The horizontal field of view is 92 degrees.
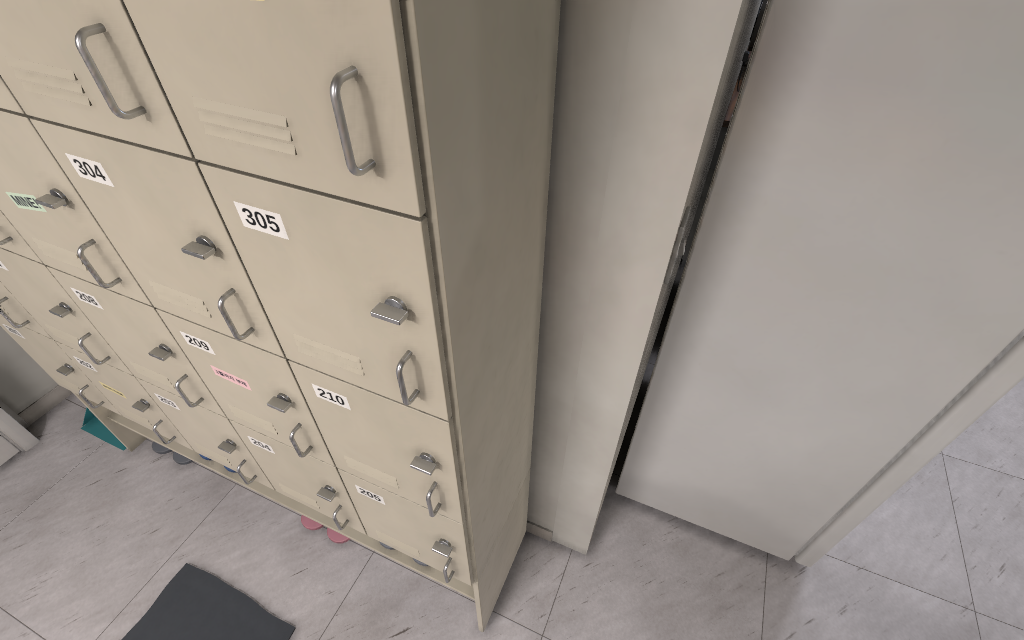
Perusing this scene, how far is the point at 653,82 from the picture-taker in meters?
0.649

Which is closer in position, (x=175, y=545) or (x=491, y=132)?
(x=491, y=132)

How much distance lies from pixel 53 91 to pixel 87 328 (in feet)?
2.384

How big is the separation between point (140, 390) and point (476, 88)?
1.262 metres

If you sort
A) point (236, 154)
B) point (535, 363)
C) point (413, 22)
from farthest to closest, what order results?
1. point (535, 363)
2. point (236, 154)
3. point (413, 22)

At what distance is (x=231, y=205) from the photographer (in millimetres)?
596

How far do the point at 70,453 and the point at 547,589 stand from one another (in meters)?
1.863

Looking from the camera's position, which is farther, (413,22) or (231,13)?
(231,13)

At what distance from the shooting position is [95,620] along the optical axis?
150.6 cm

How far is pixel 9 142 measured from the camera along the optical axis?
2.354 ft

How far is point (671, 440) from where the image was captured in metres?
1.461

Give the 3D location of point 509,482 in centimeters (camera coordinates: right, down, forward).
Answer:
(-0.6, 39.2, 120.4)

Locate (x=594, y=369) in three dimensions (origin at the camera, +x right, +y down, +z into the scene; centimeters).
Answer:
(17.4, 10.4, 105.1)

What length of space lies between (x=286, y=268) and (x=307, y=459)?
600 mm

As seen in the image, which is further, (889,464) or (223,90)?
(889,464)

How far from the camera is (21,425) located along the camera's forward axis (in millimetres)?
1874

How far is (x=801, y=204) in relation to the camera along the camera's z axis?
89.4 centimetres

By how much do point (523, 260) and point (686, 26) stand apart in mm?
376

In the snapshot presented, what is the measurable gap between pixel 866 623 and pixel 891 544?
1.029 ft

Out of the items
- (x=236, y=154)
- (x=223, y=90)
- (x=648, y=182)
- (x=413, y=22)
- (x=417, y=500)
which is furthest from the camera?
(x=417, y=500)

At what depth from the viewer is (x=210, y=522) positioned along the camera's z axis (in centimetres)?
172.3

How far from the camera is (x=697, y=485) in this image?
154.9 centimetres

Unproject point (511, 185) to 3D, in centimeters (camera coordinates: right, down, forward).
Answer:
(-0.1, -17.6, 65.4)
